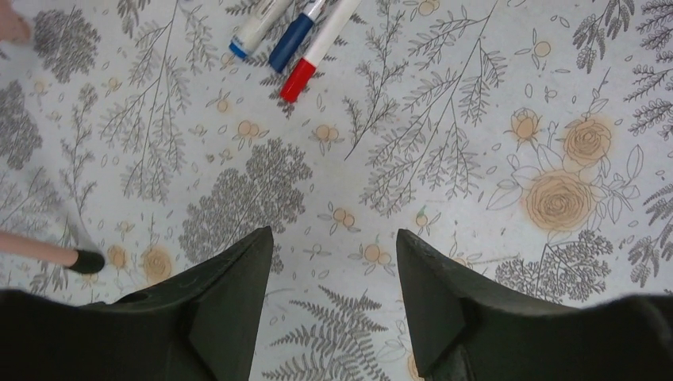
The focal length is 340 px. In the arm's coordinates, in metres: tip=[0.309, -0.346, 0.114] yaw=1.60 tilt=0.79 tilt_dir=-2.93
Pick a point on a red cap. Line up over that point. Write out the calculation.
Red cap: at (305, 69)
Spot straight below the gripper: (359, 206)
Offset right in the image ≈ -0.036 m
Offset up in the image ≈ 0.094 m
Image right, in the arm's axes = (cos(yaw), sin(yaw)) = (cos(1.60), sin(1.60)) = (-0.029, 1.000)
Image up, in the arm's axes = (-sin(yaw), cos(yaw)) = (-1.000, -0.029)
Move = offset right * image right + offset up * image up = -0.036 * (-0.029, 1.000) + 0.094 * (-1.000, -0.029) = (-0.093, -0.039) m
New position = tip + move = (0.309, -0.346) + (-0.093, -0.039) = (0.216, -0.385) m
Distance to move = sqrt((-0.093)^2 + (-0.039)^2) = 0.101 m
Lined up already (within 0.02 m)? 0.101 >= 0.02, so no
